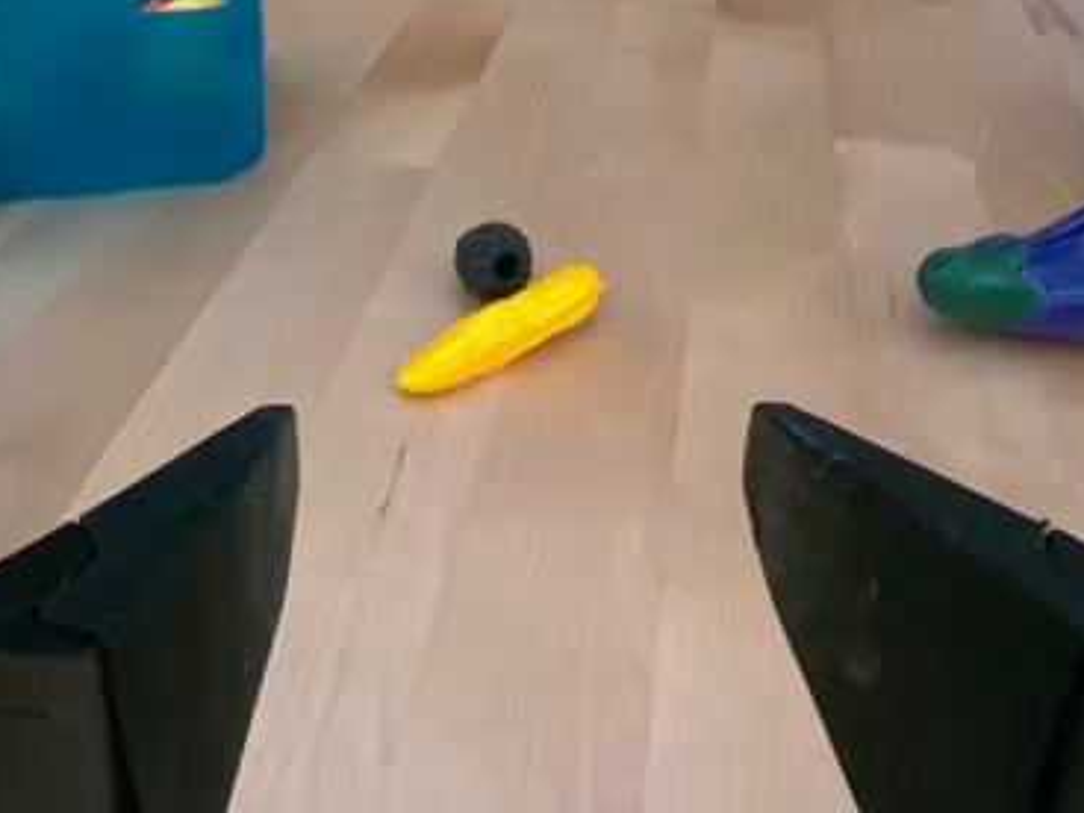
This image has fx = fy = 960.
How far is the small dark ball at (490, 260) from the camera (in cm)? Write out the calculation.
True size: about 2.2 cm
Edges: (455, 260), (531, 260)
Size in pixels = 531 - 455 = 76 px
Distance from the camera = focal length * true size / size in pixels = 960 * 2.2 / 76 = 27.8 cm
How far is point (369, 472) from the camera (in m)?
0.234
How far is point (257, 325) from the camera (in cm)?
27.9
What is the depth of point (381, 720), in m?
0.186
